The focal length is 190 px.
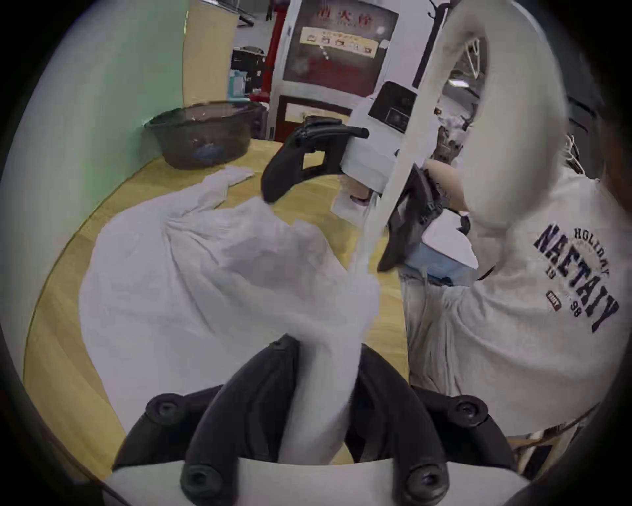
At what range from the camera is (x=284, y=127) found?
42.84 inches

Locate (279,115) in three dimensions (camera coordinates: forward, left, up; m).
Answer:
(1.019, 0.244, 0.925)

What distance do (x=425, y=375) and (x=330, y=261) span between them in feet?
1.157

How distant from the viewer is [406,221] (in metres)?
0.141

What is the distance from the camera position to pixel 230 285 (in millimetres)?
241

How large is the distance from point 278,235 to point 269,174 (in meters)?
0.177

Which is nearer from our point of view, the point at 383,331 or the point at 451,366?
the point at 383,331

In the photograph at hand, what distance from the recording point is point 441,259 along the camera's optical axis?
1.144 m

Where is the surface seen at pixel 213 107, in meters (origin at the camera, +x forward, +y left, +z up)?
(0.489, 0.383, 0.544)

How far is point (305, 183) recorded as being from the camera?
0.459m

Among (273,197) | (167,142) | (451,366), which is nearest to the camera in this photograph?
(273,197)

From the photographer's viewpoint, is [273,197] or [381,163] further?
[273,197]

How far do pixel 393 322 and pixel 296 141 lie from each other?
27.3cm

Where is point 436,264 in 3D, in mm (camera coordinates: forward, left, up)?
(1186, -875, -78)

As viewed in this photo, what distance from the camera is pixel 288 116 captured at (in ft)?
3.359

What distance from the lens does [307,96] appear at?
0.907 metres

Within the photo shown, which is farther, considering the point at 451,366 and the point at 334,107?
the point at 334,107

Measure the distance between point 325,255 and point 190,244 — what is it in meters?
0.229

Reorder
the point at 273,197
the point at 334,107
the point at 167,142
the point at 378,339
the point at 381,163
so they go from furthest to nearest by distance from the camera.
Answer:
the point at 334,107 → the point at 167,142 → the point at 378,339 → the point at 273,197 → the point at 381,163

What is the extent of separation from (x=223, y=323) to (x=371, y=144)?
0.252m

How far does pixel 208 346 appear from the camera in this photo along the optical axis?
185mm

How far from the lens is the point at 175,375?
147 mm

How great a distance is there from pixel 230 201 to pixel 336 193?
25.4 centimetres
